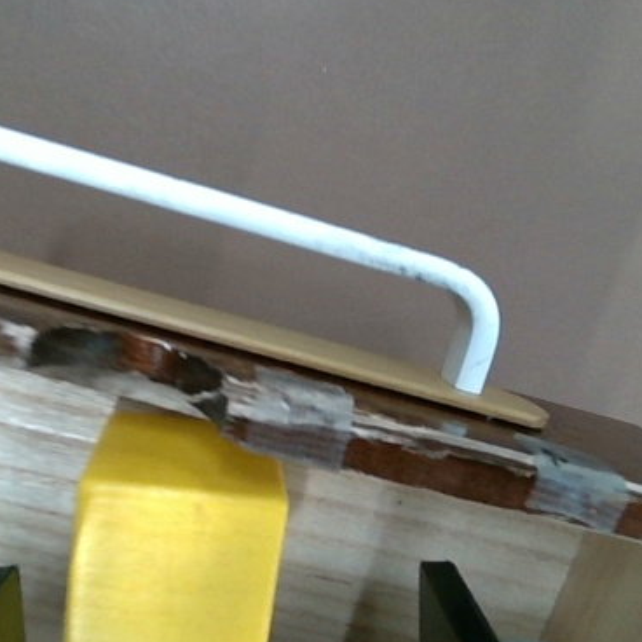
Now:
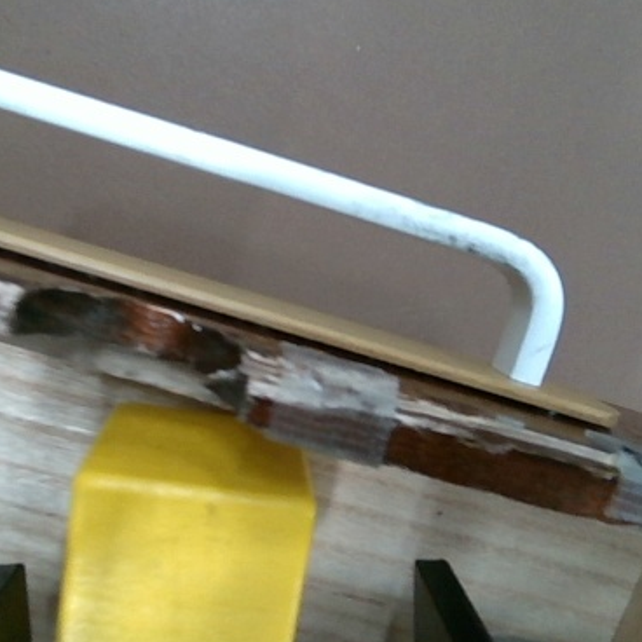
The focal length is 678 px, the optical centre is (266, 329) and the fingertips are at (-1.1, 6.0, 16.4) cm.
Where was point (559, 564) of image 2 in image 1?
[506, 544]
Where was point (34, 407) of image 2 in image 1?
[35, 417]
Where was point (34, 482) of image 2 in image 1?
[36, 484]
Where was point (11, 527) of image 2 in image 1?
[16, 525]
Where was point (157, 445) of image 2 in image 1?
[149, 452]
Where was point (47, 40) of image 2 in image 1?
[32, 66]
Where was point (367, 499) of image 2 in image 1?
[335, 492]
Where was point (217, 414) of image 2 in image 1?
[200, 423]
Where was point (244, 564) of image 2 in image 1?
[227, 554]
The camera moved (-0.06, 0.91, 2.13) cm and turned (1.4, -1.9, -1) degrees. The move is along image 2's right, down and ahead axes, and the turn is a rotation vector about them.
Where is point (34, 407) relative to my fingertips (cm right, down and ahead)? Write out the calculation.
Match in image 1: (35, 417)
Lens distortion: small
Without the rotation = (35, 417) rotated by (-1.4, 1.9, 1) degrees = (57, 429)
Disparity in x = 57 - 34 = 23 px
Pixels from centre = 57 - 266 = -209 px
Depth = (focal length × move right - pixels from centre × move ahead) / disparity = (678 × (-0.06) - (-209) × 2.13) / 23 = (-40.68 - (-445.17)) / 23 = 404.49 / 23 = 17.6 cm
Right of the camera = (x - centre x) × depth / focal length = (34 - 266) × 17.6 / 678 = -6.0 cm
Down from the camera = (y - centre y) × depth / focal length = (407 - 329) × 17.6 / 678 = 2.0 cm
From the fingertips = (right, down, depth) - fingertips = (-6.0, 2.0, 17.6) - (-1.1, 6.0, 16.4) = (-4.9, -4.0, 1.2) cm
Would the fingertips close on that exact spot? no
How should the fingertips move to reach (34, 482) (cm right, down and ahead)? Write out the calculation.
Match in image 1: (36, 484)
Lens distortion: small
Without the rotation = (36, 484) rotated by (-1.4, 1.9, 1) degrees = (57, 496)
Disparity in x = 57 - 34 = 23 px
Pixels from centre = 57 - 266 = -209 px
Depth = (focal length × move right - pixels from centre × move ahead) / disparity = (678 × (-0.06) - (-209) × 2.13) / 23 = (-40.68 - (-445.17)) / 23 = 404.49 / 23 = 17.6 cm
Right of the camera = (x - centre x) × depth / focal length = (34 - 266) × 17.6 / 678 = -6.0 cm
Down from the camera = (y - centre y) × depth / focal length = (482 - 329) × 17.6 / 678 = 4.0 cm
From the fingertips = (right, down, depth) - fingertips = (-6.0, 4.0, 17.6) - (-1.1, 6.0, 16.4) = (-4.9, -2.0, 1.2) cm
Would the fingertips close on that exact spot? no
